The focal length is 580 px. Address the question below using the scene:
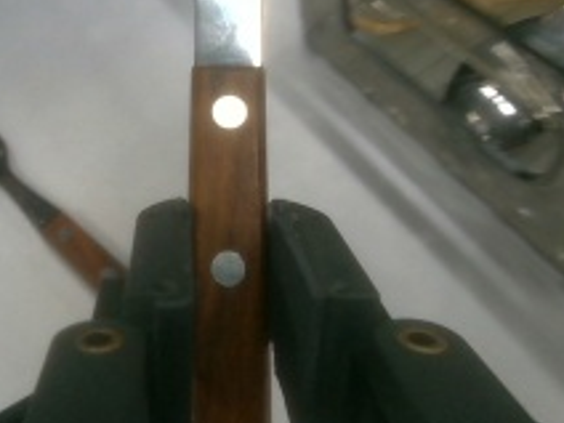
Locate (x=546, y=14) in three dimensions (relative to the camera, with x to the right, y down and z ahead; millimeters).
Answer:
(97, -74, 236)

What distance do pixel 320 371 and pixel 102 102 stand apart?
0.679 ft

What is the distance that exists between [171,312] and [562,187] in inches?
5.18

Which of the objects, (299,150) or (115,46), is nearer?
(299,150)

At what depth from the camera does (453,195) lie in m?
0.213

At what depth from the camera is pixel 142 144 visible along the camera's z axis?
0.236m

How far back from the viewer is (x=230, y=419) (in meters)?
0.083

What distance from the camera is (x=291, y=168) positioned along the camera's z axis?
0.225 metres

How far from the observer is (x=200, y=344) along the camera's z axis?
0.084 metres

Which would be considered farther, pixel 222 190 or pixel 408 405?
pixel 222 190

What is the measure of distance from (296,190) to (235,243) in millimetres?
136

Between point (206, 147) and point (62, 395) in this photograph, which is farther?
point (206, 147)

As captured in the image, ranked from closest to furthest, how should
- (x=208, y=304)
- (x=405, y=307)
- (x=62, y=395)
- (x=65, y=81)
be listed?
(x=62, y=395) → (x=208, y=304) → (x=405, y=307) → (x=65, y=81)

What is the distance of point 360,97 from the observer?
0.235 m

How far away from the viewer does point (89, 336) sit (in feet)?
0.211

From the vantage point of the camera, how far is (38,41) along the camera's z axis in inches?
10.64

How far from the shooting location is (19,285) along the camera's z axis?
0.213 meters

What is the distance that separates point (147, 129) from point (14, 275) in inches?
3.20

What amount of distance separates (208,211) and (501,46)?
9.7 centimetres

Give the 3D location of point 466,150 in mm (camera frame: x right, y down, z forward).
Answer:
(57, -19, 194)

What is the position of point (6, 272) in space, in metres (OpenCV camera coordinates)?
(-0.109, 0.025, 0.216)

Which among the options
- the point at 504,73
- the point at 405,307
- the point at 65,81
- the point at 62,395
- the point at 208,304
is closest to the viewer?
the point at 62,395
